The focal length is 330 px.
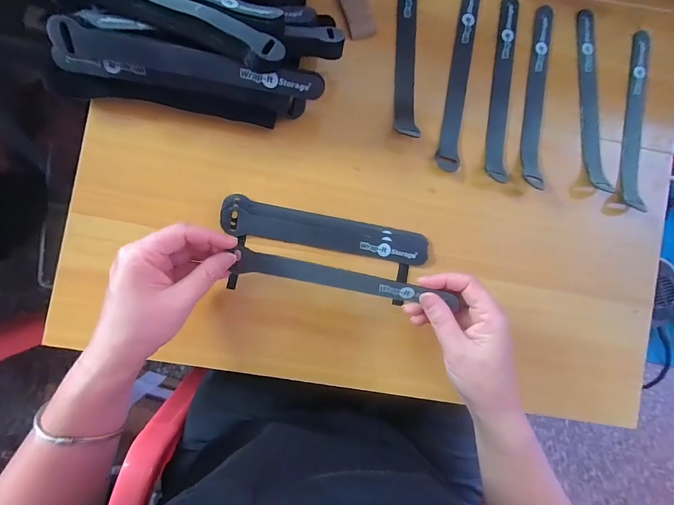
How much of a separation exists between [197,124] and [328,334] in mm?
249

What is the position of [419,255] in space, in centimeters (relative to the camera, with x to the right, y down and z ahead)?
(8.3, 0.3, 33.2)

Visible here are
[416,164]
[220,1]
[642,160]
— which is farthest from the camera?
[642,160]

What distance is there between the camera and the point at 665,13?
39.9cm

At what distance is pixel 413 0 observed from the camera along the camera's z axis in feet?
1.15

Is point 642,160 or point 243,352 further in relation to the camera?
point 642,160

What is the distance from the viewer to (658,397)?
3.341 ft

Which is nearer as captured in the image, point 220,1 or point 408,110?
point 220,1

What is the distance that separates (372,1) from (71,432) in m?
0.46

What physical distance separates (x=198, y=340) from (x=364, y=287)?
0.521 feet

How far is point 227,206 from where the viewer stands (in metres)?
0.31

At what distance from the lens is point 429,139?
0.34 metres

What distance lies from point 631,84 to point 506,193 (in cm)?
20.9

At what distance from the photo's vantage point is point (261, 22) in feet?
0.86

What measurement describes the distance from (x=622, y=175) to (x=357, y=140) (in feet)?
0.98

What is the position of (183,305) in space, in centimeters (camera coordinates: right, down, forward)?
(-11.4, 3.9, 24.6)

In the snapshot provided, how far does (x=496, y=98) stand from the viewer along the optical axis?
1.166 ft

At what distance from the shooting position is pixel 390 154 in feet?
1.11

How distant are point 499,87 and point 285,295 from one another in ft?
1.04

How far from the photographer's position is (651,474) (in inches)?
41.47

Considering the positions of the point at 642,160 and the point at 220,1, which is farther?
the point at 642,160

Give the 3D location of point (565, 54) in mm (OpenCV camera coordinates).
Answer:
(260, -225, 379)

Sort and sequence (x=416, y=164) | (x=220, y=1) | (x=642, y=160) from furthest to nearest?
(x=642, y=160) > (x=416, y=164) > (x=220, y=1)
